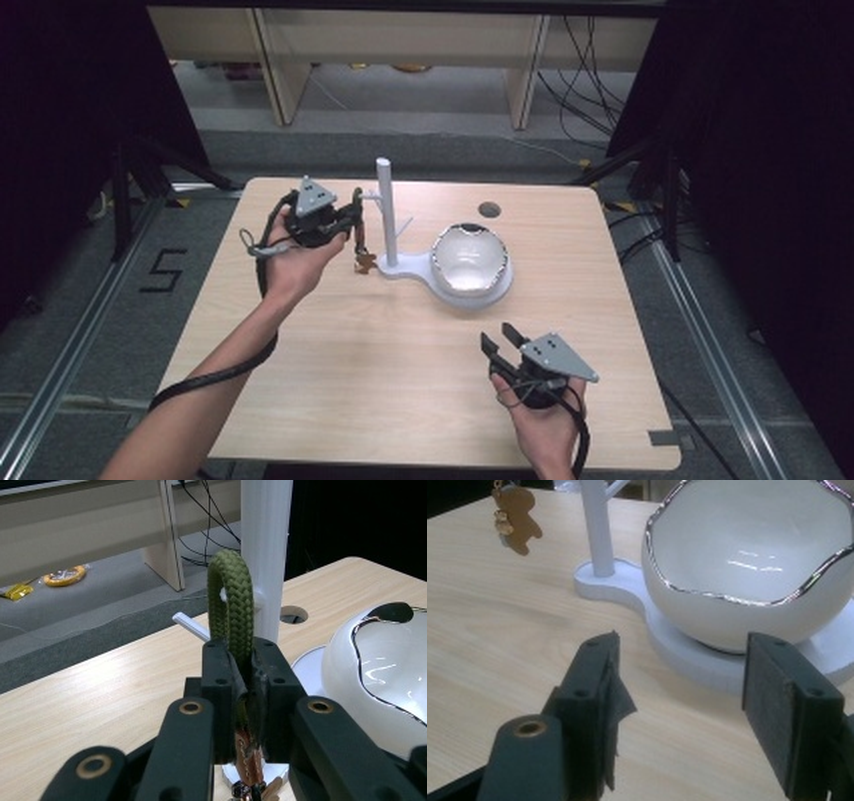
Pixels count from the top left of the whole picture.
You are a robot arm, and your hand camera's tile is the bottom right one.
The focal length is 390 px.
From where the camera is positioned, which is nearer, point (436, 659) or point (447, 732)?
point (447, 732)

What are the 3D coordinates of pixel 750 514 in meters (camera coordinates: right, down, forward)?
(0.079, -0.090, 0.274)

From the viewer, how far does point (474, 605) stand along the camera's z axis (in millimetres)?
355

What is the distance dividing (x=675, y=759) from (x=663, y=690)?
5.4cm

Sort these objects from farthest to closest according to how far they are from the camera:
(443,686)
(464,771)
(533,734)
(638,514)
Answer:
(638,514), (443,686), (464,771), (533,734)

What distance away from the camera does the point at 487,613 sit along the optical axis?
34.1 centimetres

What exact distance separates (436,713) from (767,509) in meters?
0.260

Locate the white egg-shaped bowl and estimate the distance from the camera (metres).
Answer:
(755, 559), 0.280 metres

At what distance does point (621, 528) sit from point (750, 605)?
32.7 cm

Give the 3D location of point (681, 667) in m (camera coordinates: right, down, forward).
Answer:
(0.028, 0.018, 0.261)

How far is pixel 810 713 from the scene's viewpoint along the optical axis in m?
0.071

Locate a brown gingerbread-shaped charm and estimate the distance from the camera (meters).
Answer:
(516, 520), 0.293 meters

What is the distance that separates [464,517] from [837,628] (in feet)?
1.670

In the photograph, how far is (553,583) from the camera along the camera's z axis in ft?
1.243

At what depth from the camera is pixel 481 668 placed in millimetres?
280

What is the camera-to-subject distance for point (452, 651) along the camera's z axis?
11.76 inches

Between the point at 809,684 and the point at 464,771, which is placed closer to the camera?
the point at 809,684

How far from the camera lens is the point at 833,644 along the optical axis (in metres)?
0.257

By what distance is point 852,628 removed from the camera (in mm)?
270
